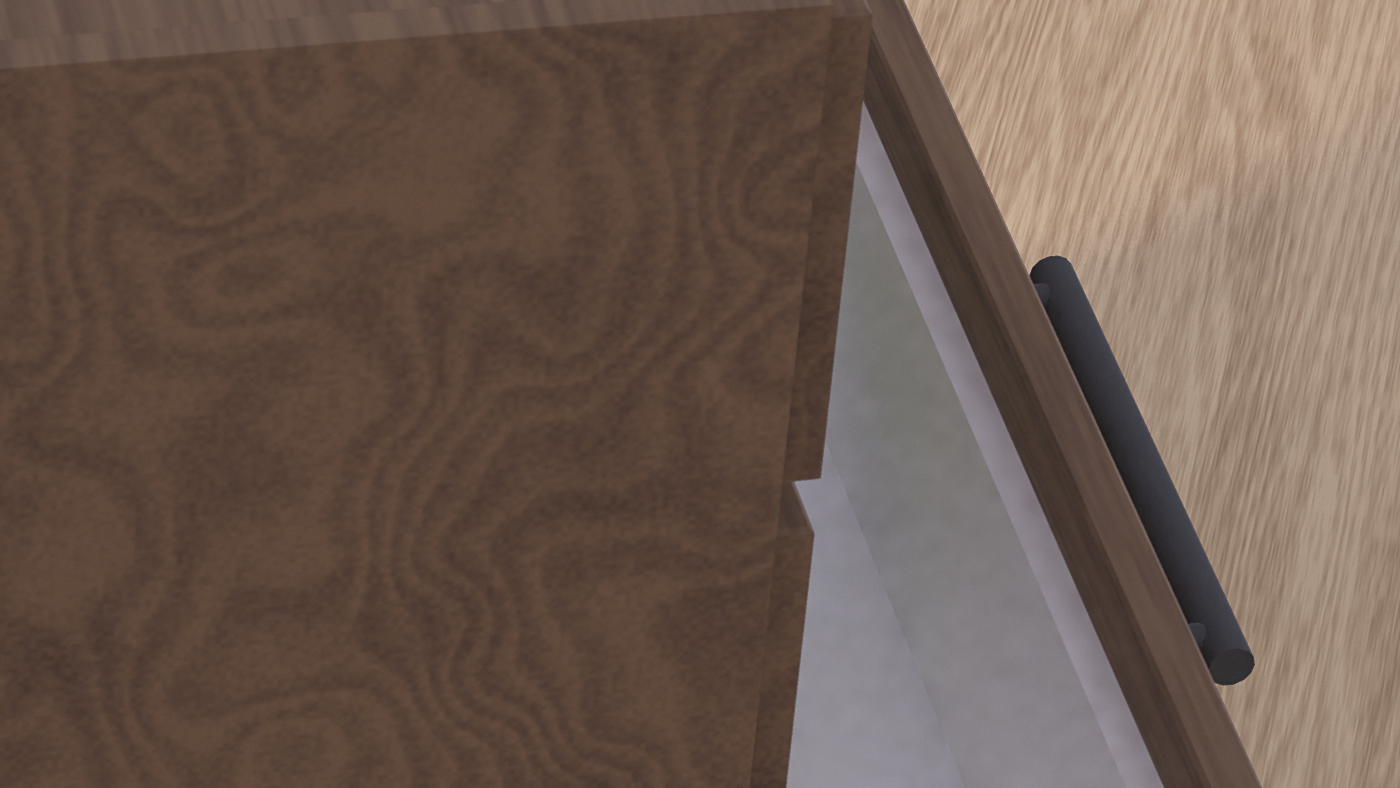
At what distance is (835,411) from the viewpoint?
1.59 m

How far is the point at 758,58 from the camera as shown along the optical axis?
3.703 ft

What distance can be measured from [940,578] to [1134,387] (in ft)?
1.75

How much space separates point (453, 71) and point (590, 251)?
50 mm

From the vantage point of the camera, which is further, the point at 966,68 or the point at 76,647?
the point at 966,68

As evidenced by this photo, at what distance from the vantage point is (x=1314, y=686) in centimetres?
192.5

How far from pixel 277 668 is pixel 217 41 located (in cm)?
14.1

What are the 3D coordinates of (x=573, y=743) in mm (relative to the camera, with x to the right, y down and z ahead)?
(-24, 66, 1219)

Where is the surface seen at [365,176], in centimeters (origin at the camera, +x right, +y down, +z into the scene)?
(-5.8, -3.8, 112.4)

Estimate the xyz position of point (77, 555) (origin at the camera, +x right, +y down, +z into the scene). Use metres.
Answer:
(-0.111, 0.029, 1.162)

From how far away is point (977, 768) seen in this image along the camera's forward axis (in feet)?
4.89

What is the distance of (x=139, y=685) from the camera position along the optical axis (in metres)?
1.19

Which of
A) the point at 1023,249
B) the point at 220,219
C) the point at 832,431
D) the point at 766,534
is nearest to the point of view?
the point at 220,219

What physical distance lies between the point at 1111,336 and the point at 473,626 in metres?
0.88

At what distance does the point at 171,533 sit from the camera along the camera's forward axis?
3.819 feet

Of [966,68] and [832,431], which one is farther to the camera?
[966,68]

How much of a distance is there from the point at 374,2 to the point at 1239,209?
102.1 centimetres

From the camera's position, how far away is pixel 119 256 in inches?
44.19

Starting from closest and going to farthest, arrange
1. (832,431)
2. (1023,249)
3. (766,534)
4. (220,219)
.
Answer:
(220,219) → (766,534) → (832,431) → (1023,249)

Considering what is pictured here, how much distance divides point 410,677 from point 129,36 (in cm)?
15.5

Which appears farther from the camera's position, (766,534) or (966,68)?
(966,68)

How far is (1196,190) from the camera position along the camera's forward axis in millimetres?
2118

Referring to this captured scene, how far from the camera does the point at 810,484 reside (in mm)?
1585
